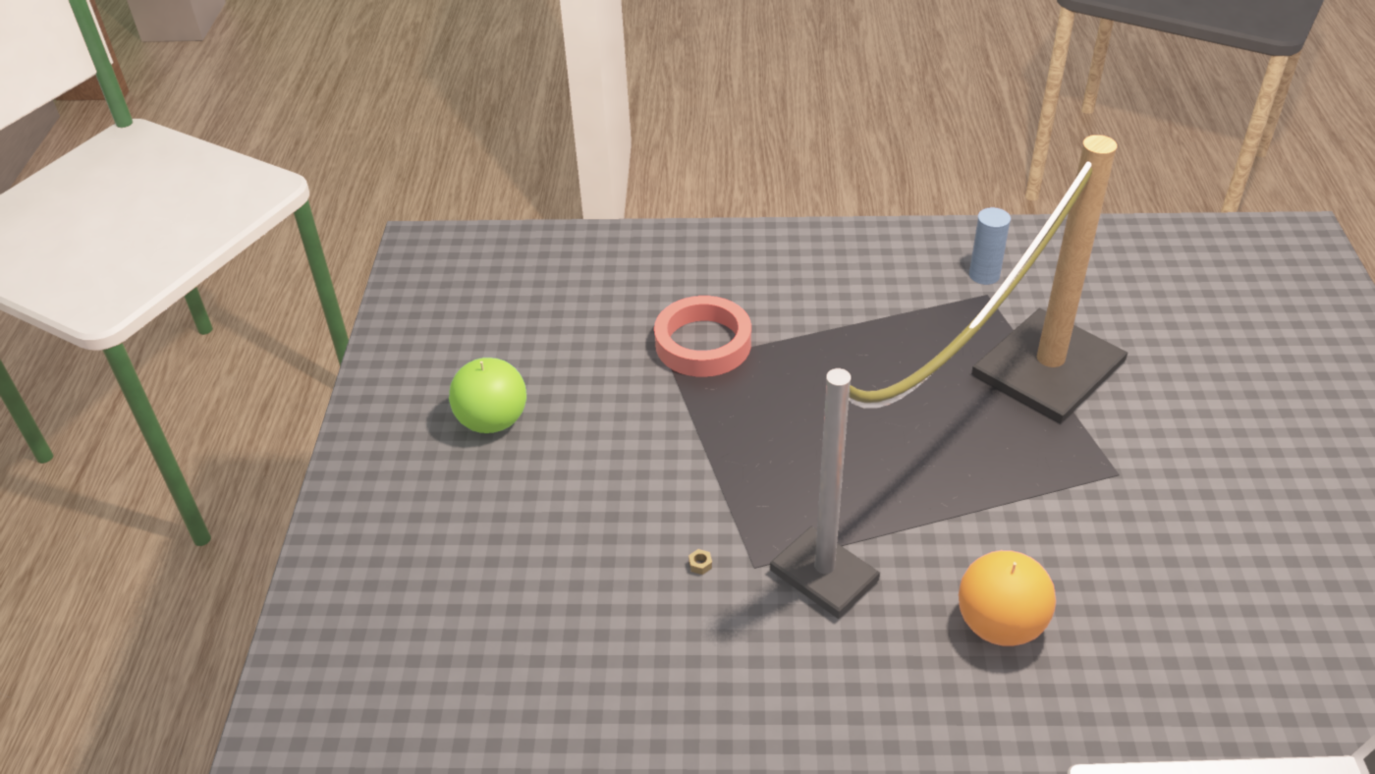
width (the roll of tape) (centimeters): 10
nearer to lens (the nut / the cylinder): nut
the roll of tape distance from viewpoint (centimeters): 131
